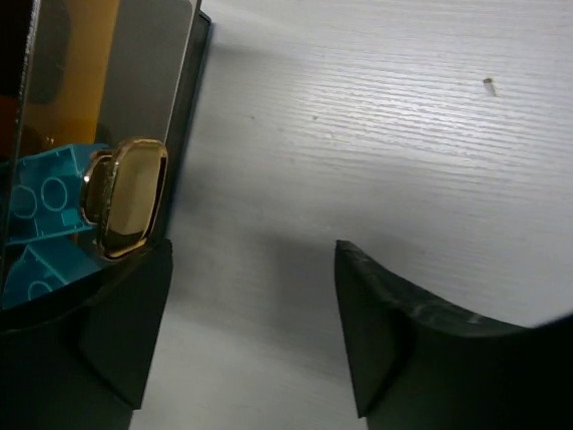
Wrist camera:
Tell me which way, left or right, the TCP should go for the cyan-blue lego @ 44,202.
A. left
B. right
A. left
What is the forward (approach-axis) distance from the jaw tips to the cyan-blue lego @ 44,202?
0.7cm
